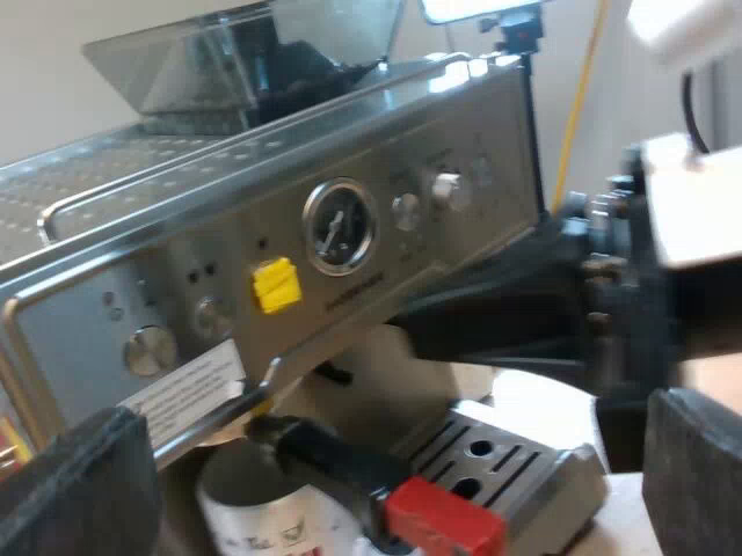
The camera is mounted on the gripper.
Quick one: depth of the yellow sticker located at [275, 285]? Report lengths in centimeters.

I'd estimate 30.0 centimeters.

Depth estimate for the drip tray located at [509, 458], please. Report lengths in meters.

Approximately 0.500 meters.

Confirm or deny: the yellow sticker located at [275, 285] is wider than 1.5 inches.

No

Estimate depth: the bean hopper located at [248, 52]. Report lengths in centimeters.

Somewhere near 34.6 centimeters.

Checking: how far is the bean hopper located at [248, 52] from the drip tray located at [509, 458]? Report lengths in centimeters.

That's roughly 32.1 centimeters.

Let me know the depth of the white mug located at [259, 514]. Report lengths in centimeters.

Around 36.7 centimeters.

